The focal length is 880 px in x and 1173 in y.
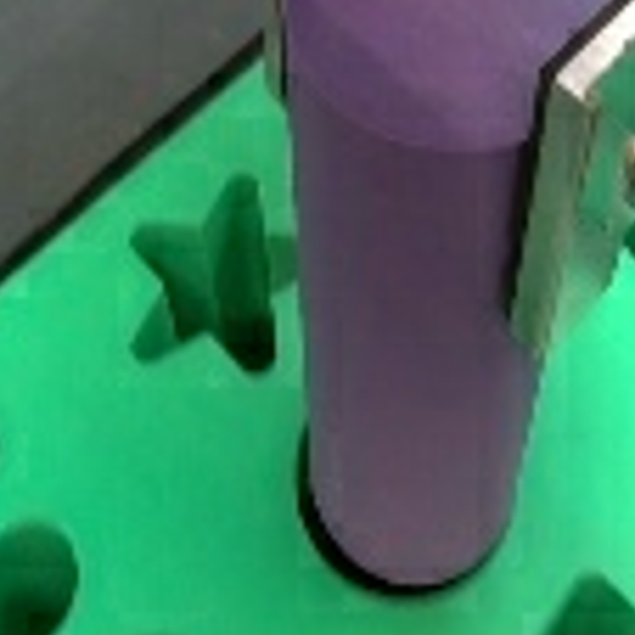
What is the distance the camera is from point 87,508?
8.35 inches

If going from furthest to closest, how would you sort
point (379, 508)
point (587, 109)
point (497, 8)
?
point (379, 508) > point (497, 8) > point (587, 109)

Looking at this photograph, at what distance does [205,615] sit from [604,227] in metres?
0.117

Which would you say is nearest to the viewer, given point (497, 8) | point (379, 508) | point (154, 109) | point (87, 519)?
point (497, 8)

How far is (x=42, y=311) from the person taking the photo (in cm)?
24.3

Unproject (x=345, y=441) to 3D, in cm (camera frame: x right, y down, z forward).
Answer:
(0.5, 1.7, 16.3)

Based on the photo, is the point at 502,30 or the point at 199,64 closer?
the point at 502,30

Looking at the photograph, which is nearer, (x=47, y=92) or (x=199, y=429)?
(x=199, y=429)

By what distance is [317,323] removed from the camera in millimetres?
152

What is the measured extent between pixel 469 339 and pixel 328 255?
24 mm

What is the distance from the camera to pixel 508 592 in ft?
0.634

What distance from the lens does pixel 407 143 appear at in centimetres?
11.4

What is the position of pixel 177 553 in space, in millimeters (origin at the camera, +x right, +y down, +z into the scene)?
(-32, 41, 205)

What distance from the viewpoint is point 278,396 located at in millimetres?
224

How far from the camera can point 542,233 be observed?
0.390ft

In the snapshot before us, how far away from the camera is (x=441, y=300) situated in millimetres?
131

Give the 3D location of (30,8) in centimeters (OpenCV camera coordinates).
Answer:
(-10.1, -8.2, 31.9)

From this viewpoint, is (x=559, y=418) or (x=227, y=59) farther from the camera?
(x=227, y=59)

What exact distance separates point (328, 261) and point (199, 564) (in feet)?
0.284

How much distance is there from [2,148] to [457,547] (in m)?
0.207

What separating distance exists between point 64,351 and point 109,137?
4.46 inches

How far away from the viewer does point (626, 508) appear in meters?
0.201

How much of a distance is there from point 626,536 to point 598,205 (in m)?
0.103
